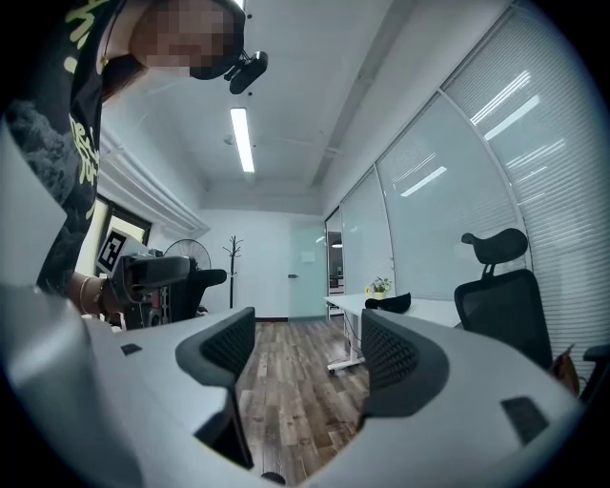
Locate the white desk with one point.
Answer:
(437,312)

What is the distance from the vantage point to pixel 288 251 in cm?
317.8

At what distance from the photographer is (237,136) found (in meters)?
1.613

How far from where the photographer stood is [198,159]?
2423 mm

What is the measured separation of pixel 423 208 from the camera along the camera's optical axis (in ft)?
3.220

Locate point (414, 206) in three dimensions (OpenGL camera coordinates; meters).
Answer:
(0.954, 0.281, -1.080)

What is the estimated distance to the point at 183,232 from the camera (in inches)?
105.68

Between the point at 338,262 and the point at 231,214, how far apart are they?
2.796 meters

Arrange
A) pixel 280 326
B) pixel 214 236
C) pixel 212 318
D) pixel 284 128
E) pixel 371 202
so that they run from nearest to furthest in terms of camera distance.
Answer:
pixel 212 318 → pixel 371 202 → pixel 284 128 → pixel 280 326 → pixel 214 236

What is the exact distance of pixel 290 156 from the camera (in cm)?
287.8

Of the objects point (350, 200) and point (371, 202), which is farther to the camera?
point (350, 200)

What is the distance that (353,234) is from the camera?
85.52 inches

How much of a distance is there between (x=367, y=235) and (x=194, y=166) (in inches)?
148.87

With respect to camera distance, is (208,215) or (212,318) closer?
(212,318)

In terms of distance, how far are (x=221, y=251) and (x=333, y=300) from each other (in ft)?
8.810

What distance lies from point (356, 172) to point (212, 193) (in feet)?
11.186

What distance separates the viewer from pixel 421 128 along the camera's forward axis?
2.850ft

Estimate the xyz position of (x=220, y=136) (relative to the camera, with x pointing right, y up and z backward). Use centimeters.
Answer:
(-157.6, 185.9, -206.2)
